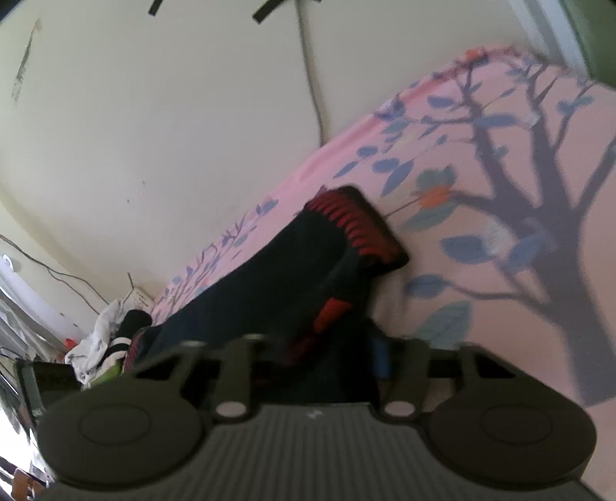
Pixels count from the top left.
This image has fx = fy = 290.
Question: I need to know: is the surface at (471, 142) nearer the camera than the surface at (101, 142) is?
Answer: Yep

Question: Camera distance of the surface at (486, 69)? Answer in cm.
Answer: 26.6

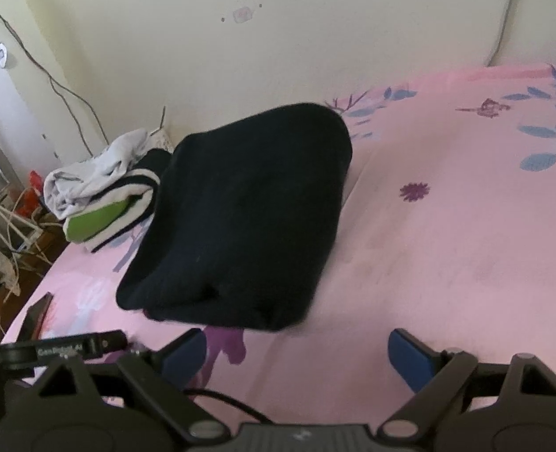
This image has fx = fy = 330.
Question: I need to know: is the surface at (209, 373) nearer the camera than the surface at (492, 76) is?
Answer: Yep

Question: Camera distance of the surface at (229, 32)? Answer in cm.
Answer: 50.9

